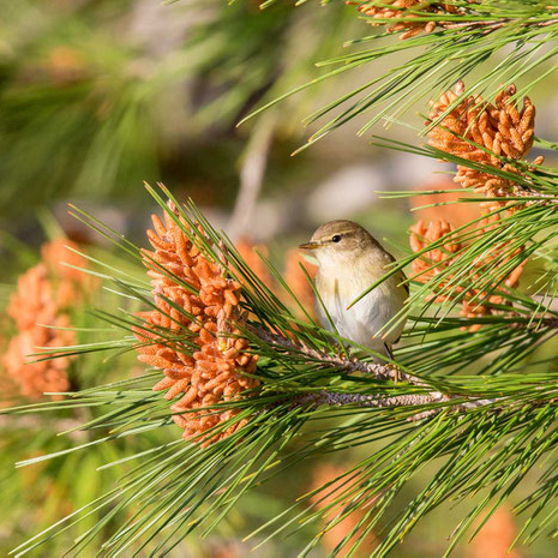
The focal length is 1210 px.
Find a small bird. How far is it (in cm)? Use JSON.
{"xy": [354, 279], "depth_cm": 60.2}
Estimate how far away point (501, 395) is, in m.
0.404
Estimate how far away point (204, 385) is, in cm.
38.7
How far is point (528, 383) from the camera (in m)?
0.414
